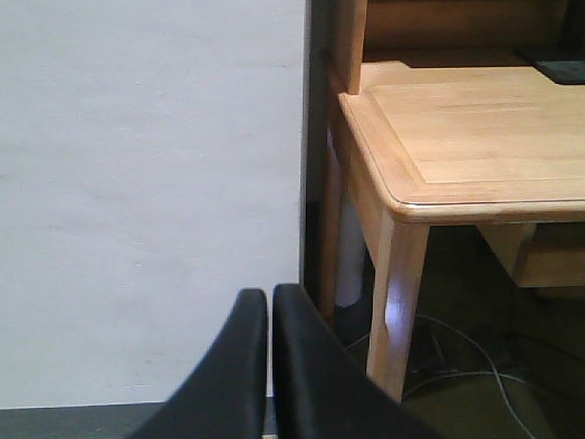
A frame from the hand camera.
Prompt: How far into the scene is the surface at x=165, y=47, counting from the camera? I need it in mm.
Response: The depth is 727 mm.

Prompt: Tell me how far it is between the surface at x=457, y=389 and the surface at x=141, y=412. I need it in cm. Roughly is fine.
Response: I get 62 cm.

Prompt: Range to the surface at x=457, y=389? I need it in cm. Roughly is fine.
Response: I'd say 113 cm.

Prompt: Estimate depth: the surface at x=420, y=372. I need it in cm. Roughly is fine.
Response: It's 115 cm away.

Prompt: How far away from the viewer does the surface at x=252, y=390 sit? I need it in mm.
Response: I'd say 80 mm.

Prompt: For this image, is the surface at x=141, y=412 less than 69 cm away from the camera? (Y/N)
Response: N

